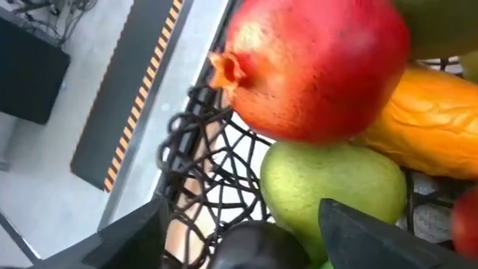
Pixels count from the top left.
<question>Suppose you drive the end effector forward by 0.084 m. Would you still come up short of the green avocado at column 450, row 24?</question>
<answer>no</answer>
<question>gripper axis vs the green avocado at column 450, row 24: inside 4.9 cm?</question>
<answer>no</answer>
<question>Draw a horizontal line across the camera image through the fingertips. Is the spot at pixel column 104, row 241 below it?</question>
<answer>Yes.</answer>
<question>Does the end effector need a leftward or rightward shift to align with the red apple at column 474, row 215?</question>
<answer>For the red apple at column 474, row 215, it's right.</answer>
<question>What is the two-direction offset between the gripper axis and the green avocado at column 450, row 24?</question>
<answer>It's 0.088 m to the right and 0.069 m up.</answer>
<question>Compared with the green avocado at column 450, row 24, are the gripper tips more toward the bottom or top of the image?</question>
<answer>The gripper tips are nearer the bottom of the image than the green avocado at column 450, row 24.</answer>
